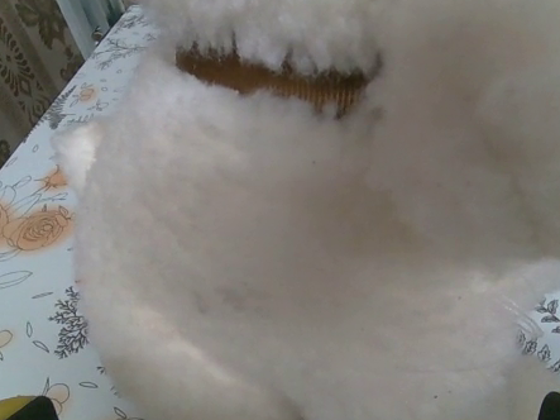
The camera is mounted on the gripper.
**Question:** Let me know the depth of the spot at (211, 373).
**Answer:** Estimated at 123mm.

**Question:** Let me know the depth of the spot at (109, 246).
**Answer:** Estimated at 121mm.

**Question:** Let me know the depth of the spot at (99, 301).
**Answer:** Estimated at 131mm.

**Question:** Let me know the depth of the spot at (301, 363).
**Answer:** Estimated at 97mm.

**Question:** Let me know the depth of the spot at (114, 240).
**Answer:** Estimated at 118mm.

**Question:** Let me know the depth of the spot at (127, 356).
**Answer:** Estimated at 129mm.

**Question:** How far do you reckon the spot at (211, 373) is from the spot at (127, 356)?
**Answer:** My estimate is 24mm.

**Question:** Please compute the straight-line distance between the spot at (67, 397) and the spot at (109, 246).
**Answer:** They're about 92mm apart.

